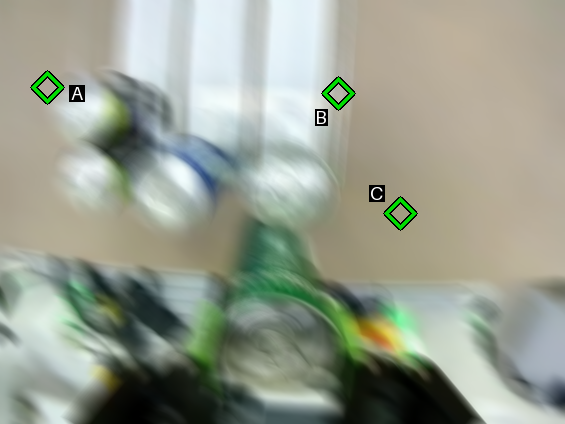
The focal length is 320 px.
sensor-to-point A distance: 291mm
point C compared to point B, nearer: Point B
